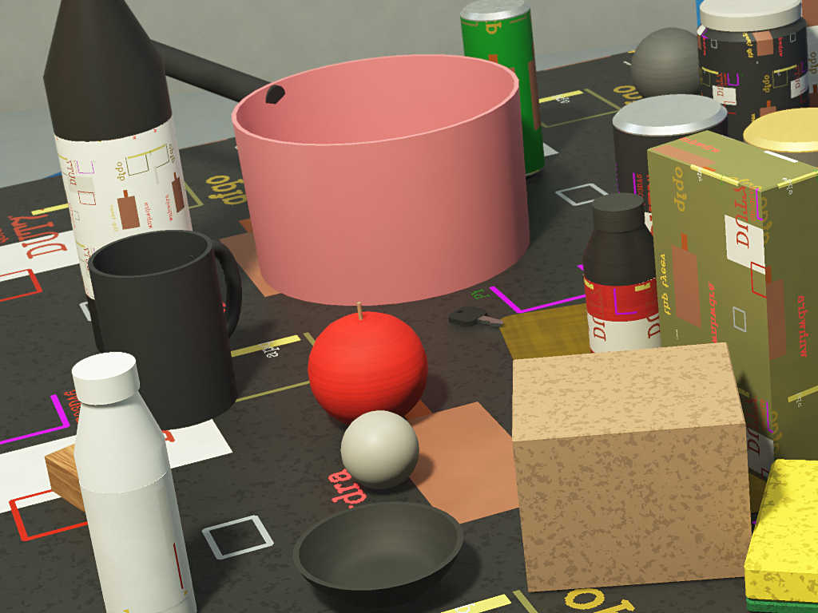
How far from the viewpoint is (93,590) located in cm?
100.2

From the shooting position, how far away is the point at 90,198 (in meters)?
1.227

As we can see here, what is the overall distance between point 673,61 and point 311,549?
72.4 centimetres

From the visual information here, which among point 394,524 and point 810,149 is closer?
point 394,524

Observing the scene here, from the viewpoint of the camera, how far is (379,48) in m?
4.208

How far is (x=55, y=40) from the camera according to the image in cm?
120.8

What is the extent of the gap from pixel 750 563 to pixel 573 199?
22.75 inches

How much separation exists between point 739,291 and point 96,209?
1.443 ft

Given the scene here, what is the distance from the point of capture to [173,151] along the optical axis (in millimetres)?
1241

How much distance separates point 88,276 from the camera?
1260 mm

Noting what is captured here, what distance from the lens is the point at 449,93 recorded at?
143.1cm

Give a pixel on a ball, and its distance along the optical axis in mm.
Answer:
(379, 449), 1041 mm

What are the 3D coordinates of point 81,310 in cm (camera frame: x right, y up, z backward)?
(-22.9, -0.3, -135.8)

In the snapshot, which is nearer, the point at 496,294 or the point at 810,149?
the point at 810,149

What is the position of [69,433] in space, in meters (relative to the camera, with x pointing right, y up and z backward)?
(-0.205, -0.077, -1.176)

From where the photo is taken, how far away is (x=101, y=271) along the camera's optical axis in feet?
3.745

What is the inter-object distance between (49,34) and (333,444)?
3241mm

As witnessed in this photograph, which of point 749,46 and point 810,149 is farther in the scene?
point 749,46
